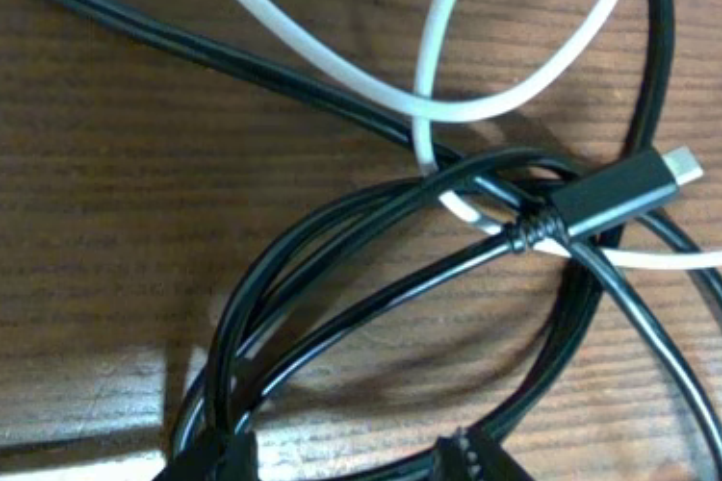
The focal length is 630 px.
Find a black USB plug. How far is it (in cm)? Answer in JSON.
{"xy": [634, 185], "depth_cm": 12.3}
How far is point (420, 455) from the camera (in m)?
0.134
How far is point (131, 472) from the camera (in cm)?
11.6
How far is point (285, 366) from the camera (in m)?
0.118
